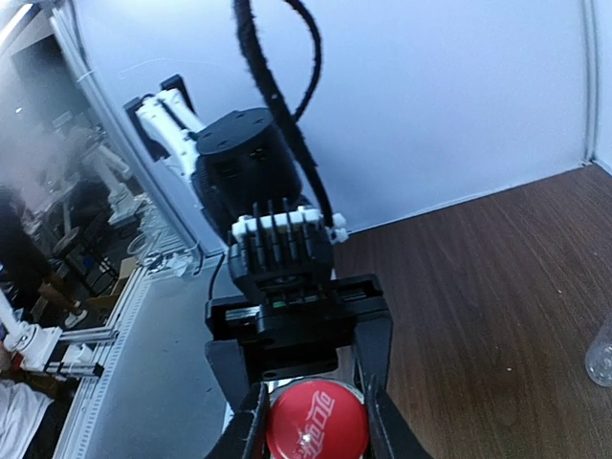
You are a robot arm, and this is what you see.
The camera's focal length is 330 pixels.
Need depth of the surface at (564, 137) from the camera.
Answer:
56.5 cm.
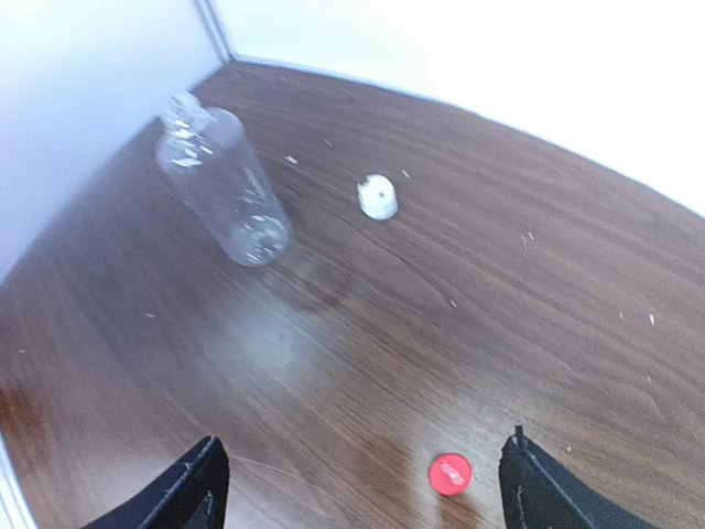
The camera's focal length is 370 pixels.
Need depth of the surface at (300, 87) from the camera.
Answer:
49.9 cm.
